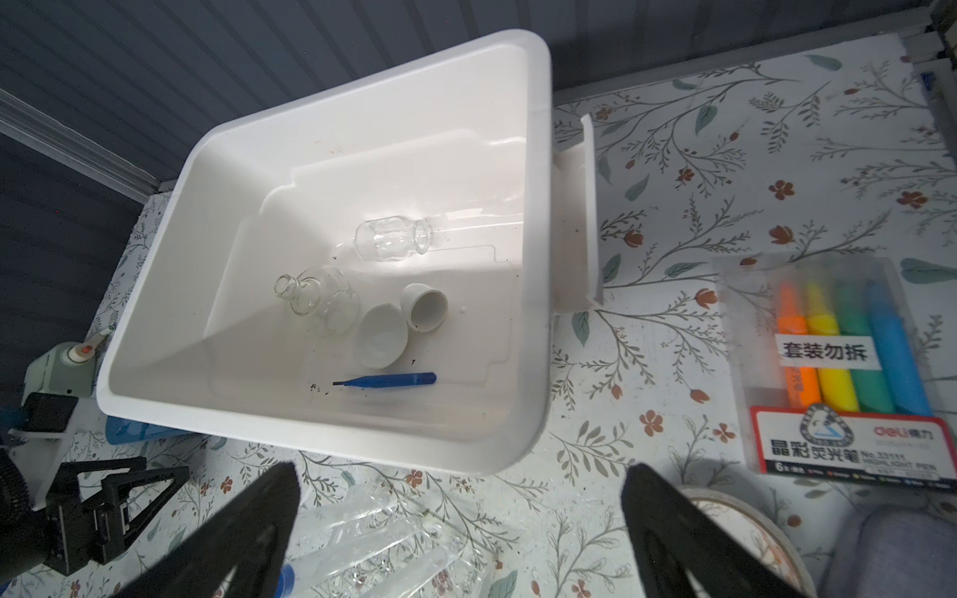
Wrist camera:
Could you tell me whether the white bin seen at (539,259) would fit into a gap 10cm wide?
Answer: no
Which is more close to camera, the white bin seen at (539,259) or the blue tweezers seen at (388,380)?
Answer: white bin
